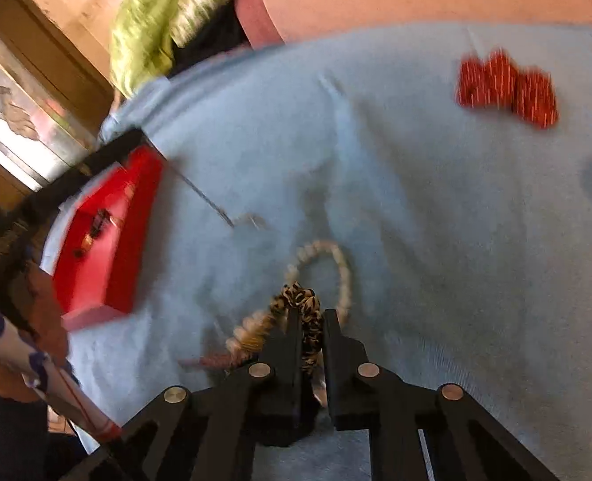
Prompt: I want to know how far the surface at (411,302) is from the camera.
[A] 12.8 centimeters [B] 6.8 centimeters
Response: A

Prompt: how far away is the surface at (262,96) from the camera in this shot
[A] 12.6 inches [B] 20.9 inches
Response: A

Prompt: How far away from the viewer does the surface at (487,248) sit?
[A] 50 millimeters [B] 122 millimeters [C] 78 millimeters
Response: B

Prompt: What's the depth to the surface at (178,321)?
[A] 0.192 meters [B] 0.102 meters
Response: A

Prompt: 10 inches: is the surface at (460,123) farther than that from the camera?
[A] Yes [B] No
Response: B

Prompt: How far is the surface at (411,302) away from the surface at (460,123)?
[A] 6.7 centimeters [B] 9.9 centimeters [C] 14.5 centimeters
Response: C

